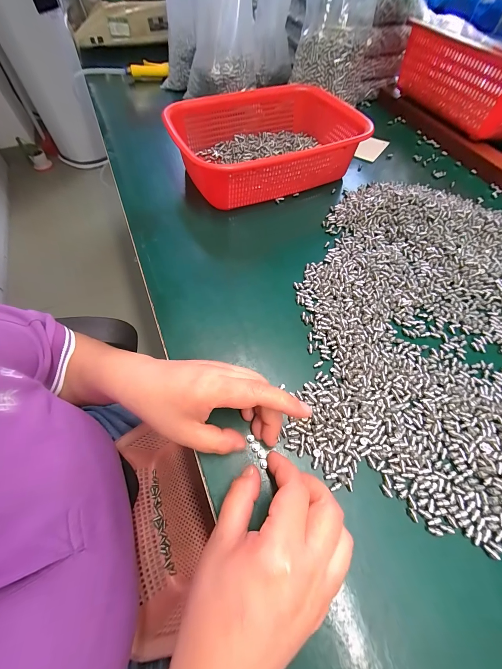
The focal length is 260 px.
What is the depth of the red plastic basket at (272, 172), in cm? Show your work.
Opposite edges: (180, 156), (373, 125)
Physical size ≈ 31.4 cm
Apparent size = √((373 - 180)² + (156 - 125)²) = 195 px
Distance = focal length × physical size / apparent size = 260 × 31.4 / 195 = 41.9 cm
